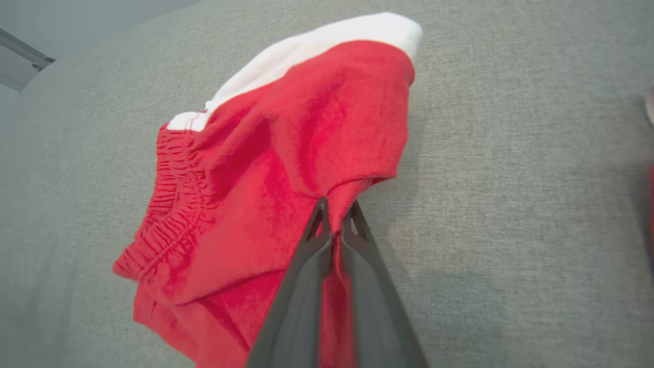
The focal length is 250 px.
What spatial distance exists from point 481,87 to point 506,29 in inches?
1.93

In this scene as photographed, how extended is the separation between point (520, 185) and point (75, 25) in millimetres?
1008

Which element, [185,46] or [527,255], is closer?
[527,255]

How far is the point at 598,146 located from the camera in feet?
0.398

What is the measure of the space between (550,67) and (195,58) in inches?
11.67

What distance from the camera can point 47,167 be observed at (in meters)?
0.284

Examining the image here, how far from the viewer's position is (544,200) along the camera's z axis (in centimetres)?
12.2

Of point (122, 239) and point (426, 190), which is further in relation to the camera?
point (122, 239)

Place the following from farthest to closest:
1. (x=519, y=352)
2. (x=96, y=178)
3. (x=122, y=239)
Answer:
(x=96, y=178), (x=122, y=239), (x=519, y=352)

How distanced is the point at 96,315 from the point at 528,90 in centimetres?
34.1

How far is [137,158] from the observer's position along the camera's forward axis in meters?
0.227

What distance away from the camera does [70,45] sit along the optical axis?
670 millimetres

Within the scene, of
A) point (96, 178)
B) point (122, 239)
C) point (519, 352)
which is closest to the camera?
point (519, 352)

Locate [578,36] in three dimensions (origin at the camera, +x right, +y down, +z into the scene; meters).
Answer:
(0.153, -0.090, 0.142)

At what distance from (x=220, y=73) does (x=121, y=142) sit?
0.410 feet

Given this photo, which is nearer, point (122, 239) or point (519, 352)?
point (519, 352)

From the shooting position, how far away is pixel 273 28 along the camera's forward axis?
0.226 metres

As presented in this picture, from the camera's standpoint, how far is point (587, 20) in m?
0.144

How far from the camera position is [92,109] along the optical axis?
0.961ft

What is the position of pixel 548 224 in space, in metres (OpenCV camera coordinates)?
(0.109, 0.020, 0.119)

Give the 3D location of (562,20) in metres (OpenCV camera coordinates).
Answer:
(0.149, -0.103, 0.148)

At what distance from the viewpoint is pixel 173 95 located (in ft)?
0.799

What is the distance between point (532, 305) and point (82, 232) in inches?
13.28
